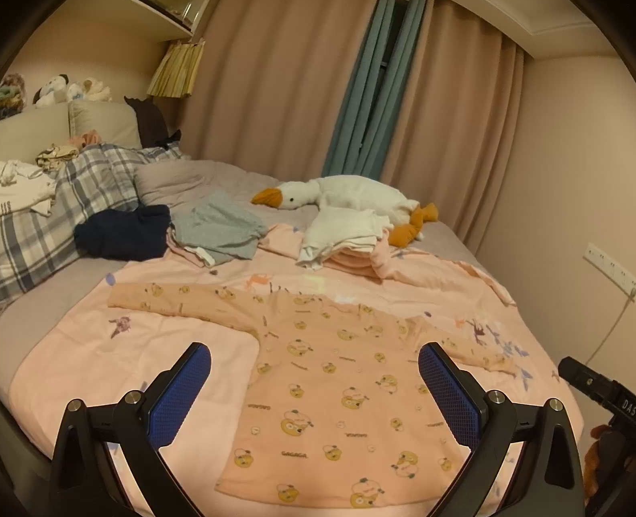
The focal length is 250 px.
Operator: At which pixel can you see a dark navy garment, and how far away, in centimetres? If it isn't there, say 'skip'.
Robot: (123, 232), 52.7 cm
Operator: What depth does the camera see the spot at (227, 129) at? In centimetres, please.
Robot: around 139.8 cm
Operator: Is the spot at (465, 409) farther from the camera than the spot at (428, 210), or is it the other way around?
Robot: the spot at (428, 210)
Operator: Point to a white plush goose. If it isn't there, say 'skip'.
Robot: (350, 195)
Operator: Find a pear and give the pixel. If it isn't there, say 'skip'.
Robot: skip
